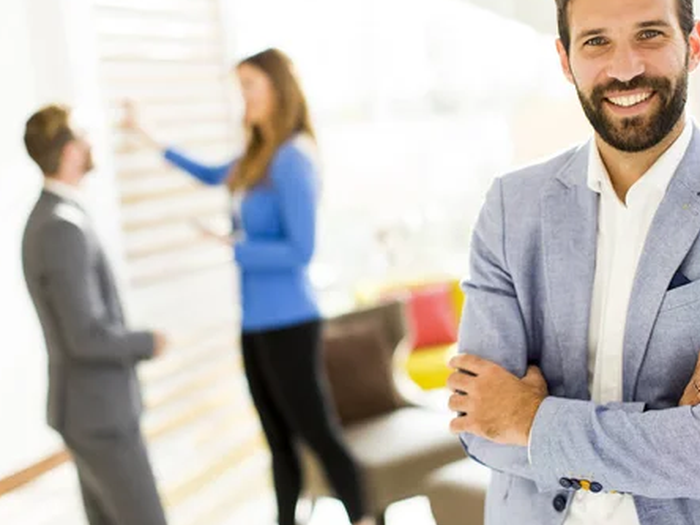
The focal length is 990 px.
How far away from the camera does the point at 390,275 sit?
6.64 metres

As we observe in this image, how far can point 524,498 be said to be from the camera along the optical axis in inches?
63.1

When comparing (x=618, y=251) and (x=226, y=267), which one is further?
(x=226, y=267)

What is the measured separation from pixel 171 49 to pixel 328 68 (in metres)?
2.36

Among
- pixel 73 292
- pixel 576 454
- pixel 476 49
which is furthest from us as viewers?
pixel 476 49

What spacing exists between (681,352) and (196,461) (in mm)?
3278

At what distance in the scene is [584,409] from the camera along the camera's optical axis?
1481 mm

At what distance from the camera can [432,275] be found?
6470 mm

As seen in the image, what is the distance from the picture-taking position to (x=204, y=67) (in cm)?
450

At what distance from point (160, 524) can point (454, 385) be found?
62.8 inches

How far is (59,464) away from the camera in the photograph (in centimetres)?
373

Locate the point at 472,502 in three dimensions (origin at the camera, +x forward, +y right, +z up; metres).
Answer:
(3.37, 0.42, -0.81)

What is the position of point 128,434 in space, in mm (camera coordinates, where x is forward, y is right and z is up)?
(2918, -641, -498)

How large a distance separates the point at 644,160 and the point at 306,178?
187 cm

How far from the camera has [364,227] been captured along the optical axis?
264 inches

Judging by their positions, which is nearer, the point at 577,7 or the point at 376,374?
the point at 577,7

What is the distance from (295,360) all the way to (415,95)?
336cm

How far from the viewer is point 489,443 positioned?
63.9 inches

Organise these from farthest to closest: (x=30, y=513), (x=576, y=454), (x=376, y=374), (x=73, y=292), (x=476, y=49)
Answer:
(x=476, y=49) > (x=376, y=374) > (x=30, y=513) > (x=73, y=292) > (x=576, y=454)

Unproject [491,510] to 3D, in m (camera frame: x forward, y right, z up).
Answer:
(1.72, 0.24, -0.43)

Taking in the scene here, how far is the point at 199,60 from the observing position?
176 inches

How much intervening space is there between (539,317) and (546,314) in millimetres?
41

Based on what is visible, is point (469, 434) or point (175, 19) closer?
point (469, 434)
